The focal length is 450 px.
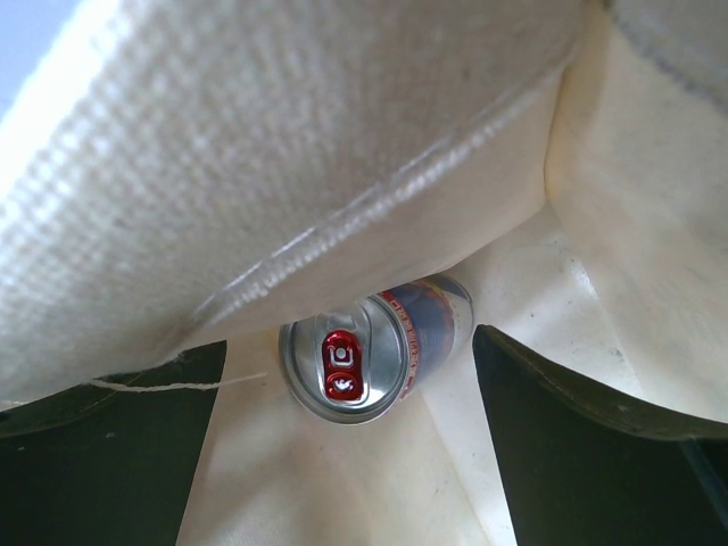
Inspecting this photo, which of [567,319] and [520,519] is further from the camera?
[567,319]

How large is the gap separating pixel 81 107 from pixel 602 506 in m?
0.092

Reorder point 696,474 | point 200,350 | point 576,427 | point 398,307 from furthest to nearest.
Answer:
1. point 398,307
2. point 200,350
3. point 576,427
4. point 696,474

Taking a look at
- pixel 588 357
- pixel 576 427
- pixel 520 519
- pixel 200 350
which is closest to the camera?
pixel 576 427

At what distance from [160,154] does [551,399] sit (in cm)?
8.2

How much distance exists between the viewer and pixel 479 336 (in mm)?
147

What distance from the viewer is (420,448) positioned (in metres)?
0.276

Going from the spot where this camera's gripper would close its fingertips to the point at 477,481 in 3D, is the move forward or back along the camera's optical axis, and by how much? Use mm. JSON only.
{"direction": "forward", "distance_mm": 122}

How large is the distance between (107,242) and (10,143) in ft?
0.050

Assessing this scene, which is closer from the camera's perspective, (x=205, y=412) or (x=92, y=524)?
(x=92, y=524)

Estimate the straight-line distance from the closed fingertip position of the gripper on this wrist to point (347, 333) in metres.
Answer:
0.006

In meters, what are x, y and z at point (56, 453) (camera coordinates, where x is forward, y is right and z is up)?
(0.070, -0.049, -0.028)

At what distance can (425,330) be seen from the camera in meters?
0.165

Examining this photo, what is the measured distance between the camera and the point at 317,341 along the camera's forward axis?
0.161 meters

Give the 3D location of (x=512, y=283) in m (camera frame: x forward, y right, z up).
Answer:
(0.257, 0.084, -0.003)

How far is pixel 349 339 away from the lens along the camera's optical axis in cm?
15.5

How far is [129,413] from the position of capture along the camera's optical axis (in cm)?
9.0

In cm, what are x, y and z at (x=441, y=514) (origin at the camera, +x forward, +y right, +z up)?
(27.6, 4.7, -14.7)

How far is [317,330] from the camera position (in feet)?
0.525

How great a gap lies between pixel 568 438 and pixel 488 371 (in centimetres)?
5.3

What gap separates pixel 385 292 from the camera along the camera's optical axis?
150mm

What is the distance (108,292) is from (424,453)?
247 mm

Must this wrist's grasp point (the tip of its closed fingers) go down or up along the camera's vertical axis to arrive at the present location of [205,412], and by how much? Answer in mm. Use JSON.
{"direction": "down", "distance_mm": 21}

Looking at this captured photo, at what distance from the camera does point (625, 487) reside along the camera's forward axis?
2.50 inches

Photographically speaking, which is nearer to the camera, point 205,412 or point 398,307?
point 205,412

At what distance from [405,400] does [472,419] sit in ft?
0.138

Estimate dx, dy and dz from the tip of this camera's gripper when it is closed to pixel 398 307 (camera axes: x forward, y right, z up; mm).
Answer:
(2, 17, 9)
